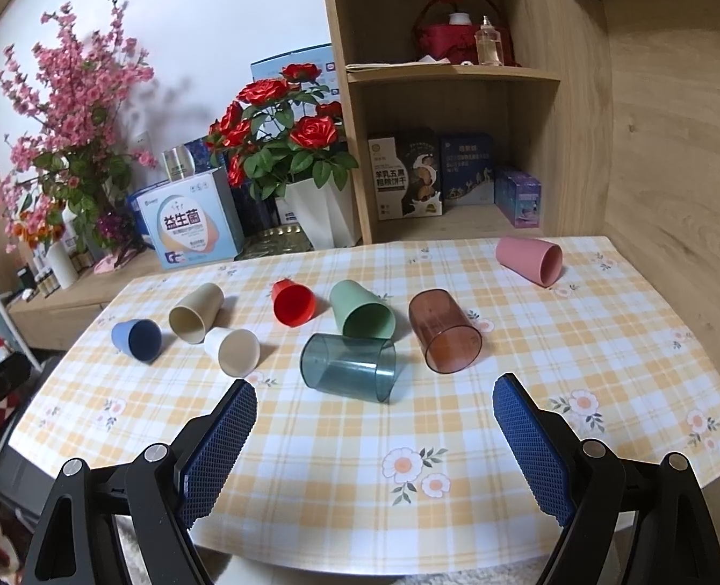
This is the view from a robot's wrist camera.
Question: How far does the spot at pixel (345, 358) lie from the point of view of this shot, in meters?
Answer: 0.342 meters

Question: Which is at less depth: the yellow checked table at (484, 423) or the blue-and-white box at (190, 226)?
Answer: The yellow checked table

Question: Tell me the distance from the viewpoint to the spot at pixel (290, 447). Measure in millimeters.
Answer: 323 millimeters

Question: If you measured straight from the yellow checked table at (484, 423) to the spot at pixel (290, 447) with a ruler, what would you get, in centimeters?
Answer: 20.6 centimeters

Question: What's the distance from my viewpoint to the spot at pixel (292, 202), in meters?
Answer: 0.683 meters

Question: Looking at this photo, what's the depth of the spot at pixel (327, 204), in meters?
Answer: 0.666 meters

